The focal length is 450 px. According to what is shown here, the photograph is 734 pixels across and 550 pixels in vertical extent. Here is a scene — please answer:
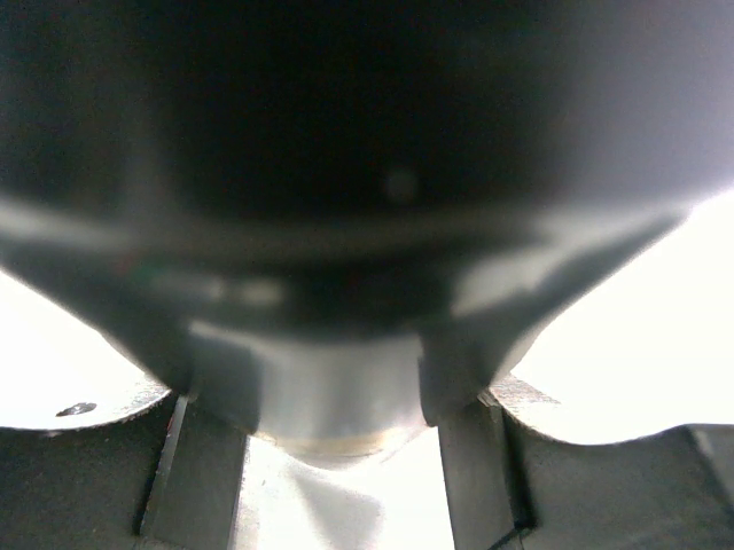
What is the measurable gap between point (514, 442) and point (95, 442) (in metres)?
0.030

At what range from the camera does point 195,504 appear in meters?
0.031

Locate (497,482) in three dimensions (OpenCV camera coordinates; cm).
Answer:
(0.9, 1.4, 3.0)

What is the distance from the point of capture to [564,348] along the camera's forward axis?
0.589 ft

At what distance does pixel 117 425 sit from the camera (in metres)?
0.033

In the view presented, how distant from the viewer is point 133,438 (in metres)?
0.032

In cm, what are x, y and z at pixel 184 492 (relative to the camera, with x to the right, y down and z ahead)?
(-1.2, 1.4, 3.0)

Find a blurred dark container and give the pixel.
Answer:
(333,391)

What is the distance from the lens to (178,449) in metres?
0.032

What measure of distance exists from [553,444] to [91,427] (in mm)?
34

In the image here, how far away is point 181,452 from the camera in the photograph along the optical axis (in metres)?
0.032

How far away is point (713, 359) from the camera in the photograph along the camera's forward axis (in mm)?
192

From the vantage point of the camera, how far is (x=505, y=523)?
0.094ft
